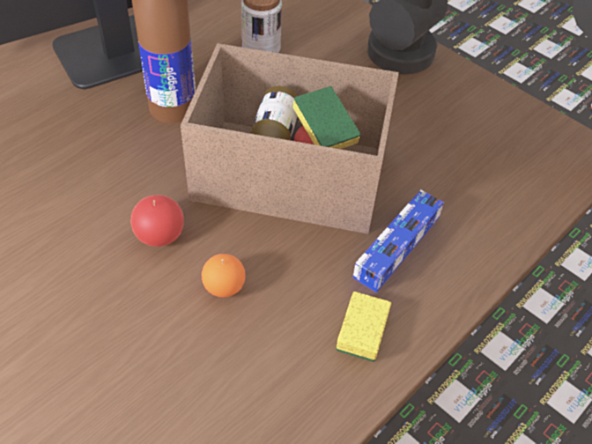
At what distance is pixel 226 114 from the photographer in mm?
1288

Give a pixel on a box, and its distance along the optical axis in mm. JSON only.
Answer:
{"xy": [397, 240], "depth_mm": 1100}

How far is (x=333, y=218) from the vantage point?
1.15 metres

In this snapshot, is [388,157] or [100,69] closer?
[388,157]

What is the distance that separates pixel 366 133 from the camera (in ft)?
4.11

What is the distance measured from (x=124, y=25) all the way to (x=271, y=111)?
0.41 metres

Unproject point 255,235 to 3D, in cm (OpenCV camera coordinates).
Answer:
(-6.4, 2.2, 114.6)

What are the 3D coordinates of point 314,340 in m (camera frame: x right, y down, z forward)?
(0.027, 0.170, 1.032)

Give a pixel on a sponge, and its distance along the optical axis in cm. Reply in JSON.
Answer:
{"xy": [326, 119], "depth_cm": 111.6}

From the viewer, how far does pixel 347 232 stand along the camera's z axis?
3.800ft

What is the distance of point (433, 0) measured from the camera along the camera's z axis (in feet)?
4.40

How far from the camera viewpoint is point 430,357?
1.02 m

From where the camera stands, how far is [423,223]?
3.686 ft

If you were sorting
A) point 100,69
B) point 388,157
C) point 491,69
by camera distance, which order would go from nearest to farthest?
1. point 388,157
2. point 100,69
3. point 491,69

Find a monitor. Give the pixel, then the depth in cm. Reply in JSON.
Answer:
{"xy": [40, 16], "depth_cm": 128.1}

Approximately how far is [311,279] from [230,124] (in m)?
0.36

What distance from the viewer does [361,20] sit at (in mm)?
1515

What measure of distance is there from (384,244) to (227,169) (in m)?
0.27

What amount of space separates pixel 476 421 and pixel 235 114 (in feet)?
3.04

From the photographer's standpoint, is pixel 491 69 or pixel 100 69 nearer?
pixel 100 69
